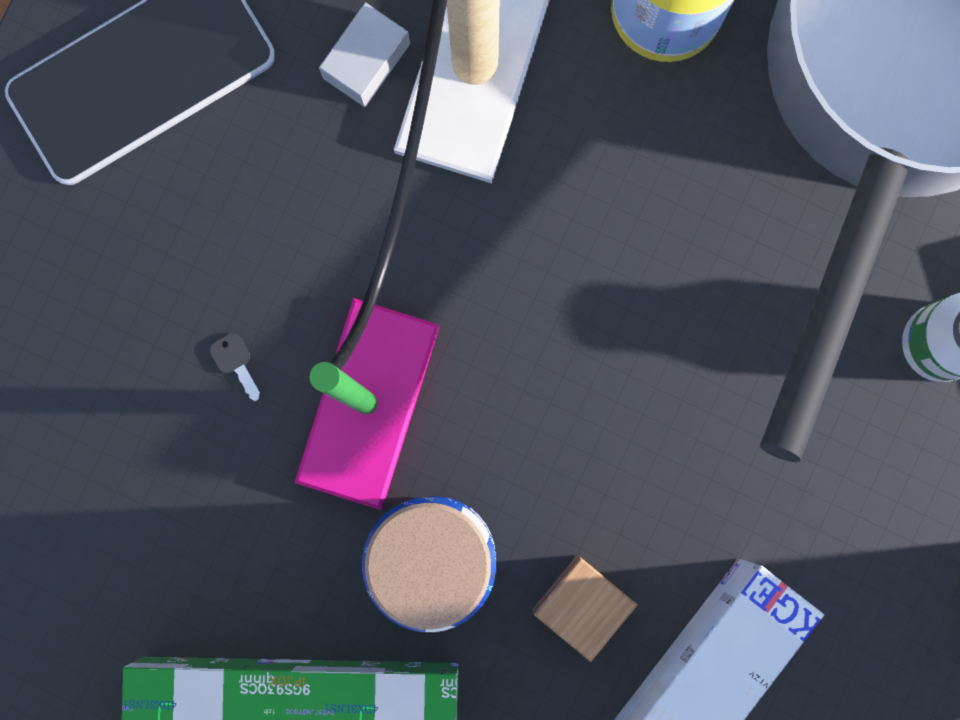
what is distance between the block at (365, 54) and the jar at (429, 564)
Answer: Approximately 294 mm.
depth from camera for the key at (235, 361)
Answer: Approximately 1015 mm.
How far from the camera would you say the phone at (135, 80) is?
Answer: Approximately 1022 mm.
I need to know if the jar at (429, 564) is closer than 500 mm to the camera. Reply YES or NO.
Answer: NO.
distance camera the block at (365, 54)
Answer: Approximately 1001 mm.
Measure the straight-line distance from the key at (235, 361) to the phone at (135, 80).
Answer: Approximately 171 mm.
So how far away from us is point (106, 82) in this picture?
Answer: Approximately 1022 mm.
quick q: point (911, 373) under 1600 mm from the cam? Reply YES or NO.
Answer: YES.
